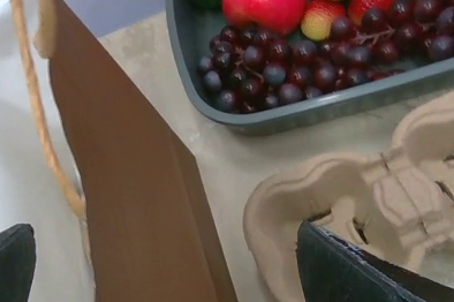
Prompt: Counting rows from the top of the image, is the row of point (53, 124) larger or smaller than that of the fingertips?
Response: Smaller

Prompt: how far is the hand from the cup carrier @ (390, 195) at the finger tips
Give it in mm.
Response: 210 mm

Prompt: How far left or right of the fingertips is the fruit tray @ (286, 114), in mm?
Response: Right: 94 mm

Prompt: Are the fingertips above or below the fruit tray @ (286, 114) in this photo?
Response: Below

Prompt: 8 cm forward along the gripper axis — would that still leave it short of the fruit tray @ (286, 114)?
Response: Yes

